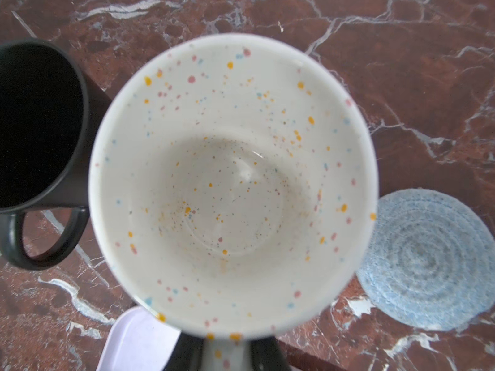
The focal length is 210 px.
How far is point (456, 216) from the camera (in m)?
0.173
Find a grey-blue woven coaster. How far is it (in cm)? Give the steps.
Location: (430, 271)
Edge pixels: (414, 326), (453, 197)
Size in the image = √((453 - 414)² + (326 - 197)²) = 135 px
True size ≈ 10.4 cm
Depth = focal length × true size / size in the image = 210 × 10.4 / 135 = 16.2 cm
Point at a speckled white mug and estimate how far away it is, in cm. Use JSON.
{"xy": [244, 113], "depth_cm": 9.9}
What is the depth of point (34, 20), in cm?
25.4
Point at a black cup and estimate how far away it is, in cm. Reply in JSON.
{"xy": [24, 111], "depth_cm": 14.6}
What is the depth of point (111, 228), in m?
0.068
